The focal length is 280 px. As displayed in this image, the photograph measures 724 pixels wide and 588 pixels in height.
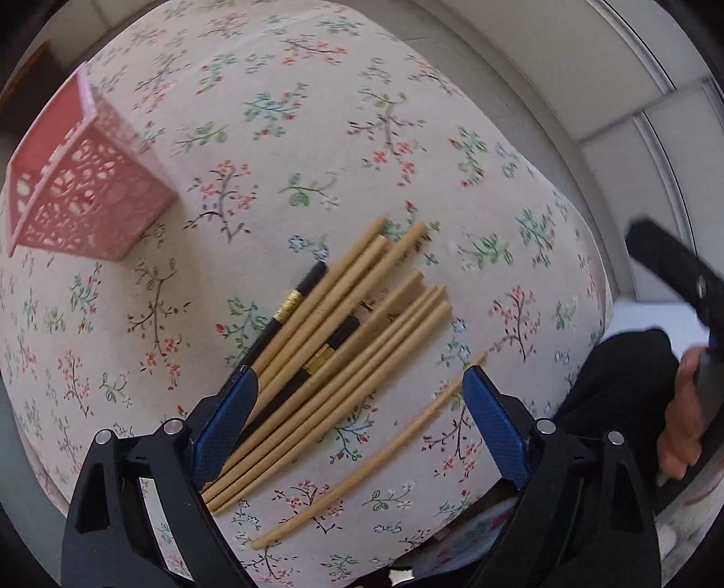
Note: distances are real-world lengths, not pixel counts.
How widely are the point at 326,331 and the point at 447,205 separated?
4.79 inches

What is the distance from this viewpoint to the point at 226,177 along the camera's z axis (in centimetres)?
16.4

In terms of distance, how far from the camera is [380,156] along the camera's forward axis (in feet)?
0.594

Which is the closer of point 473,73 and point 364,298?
point 364,298

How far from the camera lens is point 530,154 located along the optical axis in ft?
1.690

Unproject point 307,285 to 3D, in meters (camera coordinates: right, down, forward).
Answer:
(-0.034, -0.006, 0.170)

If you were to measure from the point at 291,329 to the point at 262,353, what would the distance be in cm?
2.5

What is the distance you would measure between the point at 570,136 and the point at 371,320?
27.31 inches

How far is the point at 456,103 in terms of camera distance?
0.636 ft

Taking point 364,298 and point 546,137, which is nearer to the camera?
point 364,298

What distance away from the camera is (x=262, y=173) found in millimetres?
168

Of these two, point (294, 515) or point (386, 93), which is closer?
point (294, 515)

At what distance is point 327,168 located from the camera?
0.175 meters

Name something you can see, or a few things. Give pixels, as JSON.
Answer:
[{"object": "pink lattice basket", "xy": [86, 194]}]

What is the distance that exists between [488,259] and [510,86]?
27.78 inches

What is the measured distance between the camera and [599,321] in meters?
0.215

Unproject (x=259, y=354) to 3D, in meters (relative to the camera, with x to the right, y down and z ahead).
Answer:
(-0.064, 0.037, 0.164)

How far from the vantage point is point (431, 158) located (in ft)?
0.615
